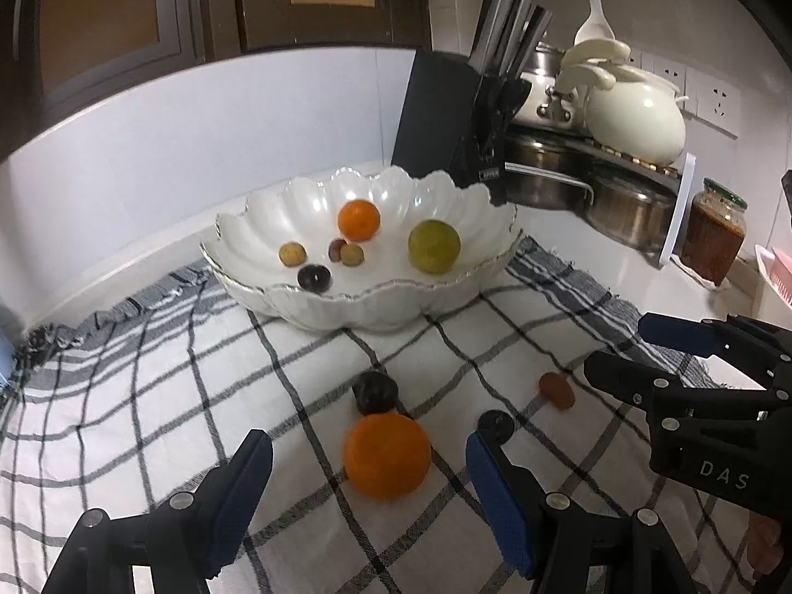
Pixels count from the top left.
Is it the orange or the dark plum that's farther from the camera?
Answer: dark plum
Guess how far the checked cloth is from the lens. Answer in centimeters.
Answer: 21.6
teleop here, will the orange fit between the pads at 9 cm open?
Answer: yes
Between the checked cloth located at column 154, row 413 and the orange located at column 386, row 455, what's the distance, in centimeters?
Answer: 18.4
